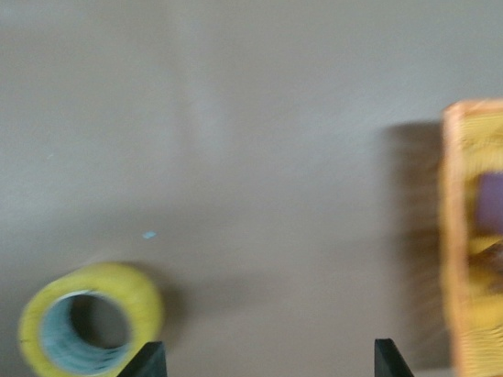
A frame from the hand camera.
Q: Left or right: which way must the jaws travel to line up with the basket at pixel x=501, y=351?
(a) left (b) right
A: b
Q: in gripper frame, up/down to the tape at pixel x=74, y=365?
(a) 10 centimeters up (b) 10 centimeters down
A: b
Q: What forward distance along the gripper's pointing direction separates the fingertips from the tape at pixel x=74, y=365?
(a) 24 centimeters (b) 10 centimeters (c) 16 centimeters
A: c
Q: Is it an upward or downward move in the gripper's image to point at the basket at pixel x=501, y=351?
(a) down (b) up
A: a
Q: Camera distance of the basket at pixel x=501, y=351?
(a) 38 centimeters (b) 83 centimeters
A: a
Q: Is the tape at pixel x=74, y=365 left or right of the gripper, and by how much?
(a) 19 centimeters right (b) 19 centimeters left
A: b
